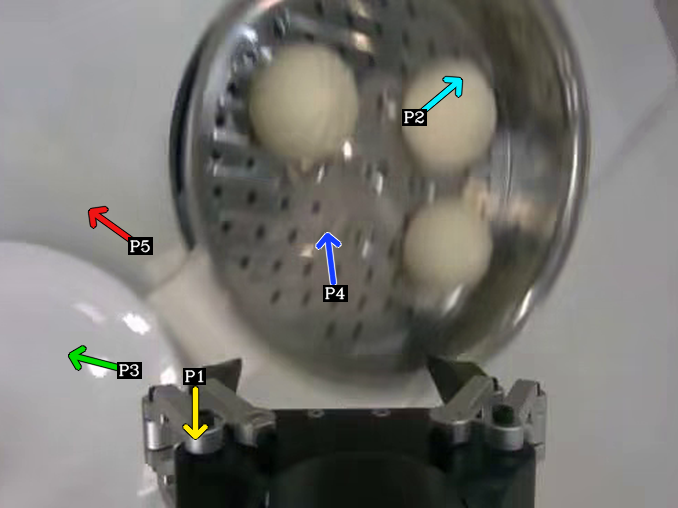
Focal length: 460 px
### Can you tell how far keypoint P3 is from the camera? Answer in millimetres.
407mm

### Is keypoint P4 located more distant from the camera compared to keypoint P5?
no

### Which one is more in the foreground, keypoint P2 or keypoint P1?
keypoint P1

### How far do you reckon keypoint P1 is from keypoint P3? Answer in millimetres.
339mm

